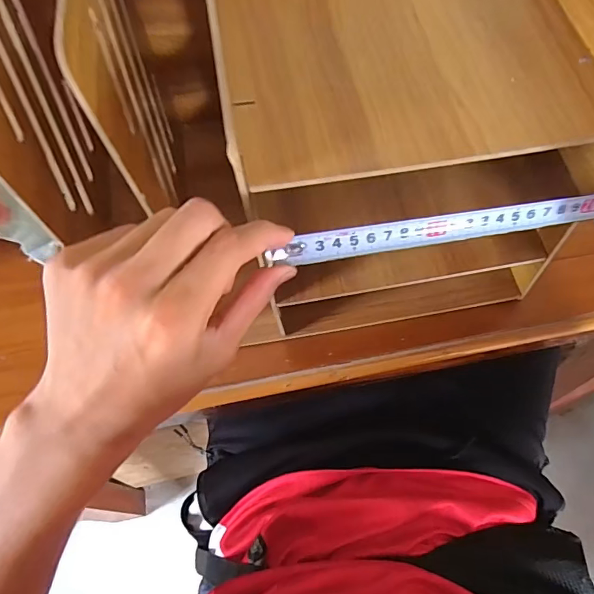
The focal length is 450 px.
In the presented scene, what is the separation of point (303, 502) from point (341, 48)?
1.153ft

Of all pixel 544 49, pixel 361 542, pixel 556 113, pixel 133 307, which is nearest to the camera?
pixel 133 307

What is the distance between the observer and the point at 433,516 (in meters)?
0.36

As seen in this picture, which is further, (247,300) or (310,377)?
(310,377)

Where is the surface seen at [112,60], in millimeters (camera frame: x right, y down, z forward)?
(-120, -157, 351)

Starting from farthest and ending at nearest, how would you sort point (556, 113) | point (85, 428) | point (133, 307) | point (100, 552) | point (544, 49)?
point (100, 552) > point (544, 49) > point (556, 113) > point (85, 428) > point (133, 307)

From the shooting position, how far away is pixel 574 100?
26.5 centimetres

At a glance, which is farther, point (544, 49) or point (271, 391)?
point (271, 391)

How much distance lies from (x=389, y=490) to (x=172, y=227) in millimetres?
299

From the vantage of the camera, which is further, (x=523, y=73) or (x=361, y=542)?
(x=361, y=542)

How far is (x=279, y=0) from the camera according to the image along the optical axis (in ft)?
1.08

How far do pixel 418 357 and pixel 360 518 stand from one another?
0.15 m

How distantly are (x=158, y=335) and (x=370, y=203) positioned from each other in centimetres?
19.0

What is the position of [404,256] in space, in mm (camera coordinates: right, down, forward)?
(91, -32, 367)

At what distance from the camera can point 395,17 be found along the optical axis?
12.47 inches

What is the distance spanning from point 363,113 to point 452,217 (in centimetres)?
8.0

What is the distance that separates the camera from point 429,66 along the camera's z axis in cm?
29.0

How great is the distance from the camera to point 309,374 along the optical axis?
40.8cm

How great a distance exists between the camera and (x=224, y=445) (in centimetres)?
47.9

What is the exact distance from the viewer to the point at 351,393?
1.518 feet

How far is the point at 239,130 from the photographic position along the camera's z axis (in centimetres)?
27.2

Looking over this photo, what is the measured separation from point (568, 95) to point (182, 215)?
23.7cm

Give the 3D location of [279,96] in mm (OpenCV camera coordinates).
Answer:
(-6, -116, 286)
